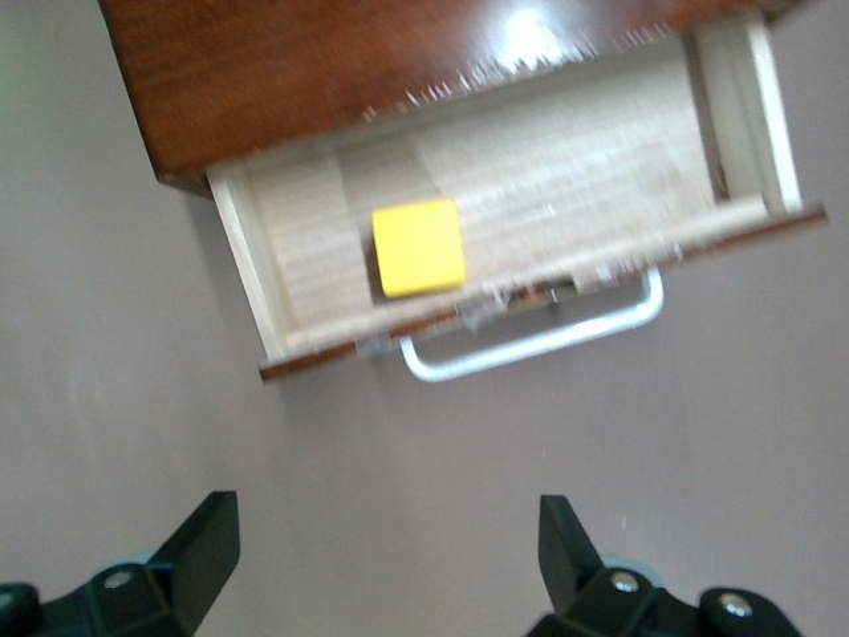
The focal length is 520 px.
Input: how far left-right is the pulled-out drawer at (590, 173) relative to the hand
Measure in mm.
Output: Roughly 120 mm right.
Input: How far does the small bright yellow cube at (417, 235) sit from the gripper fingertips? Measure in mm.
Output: About 170 mm from the small bright yellow cube at (417, 235).
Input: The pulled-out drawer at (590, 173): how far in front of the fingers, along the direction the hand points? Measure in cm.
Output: I'd say 18.9 cm.
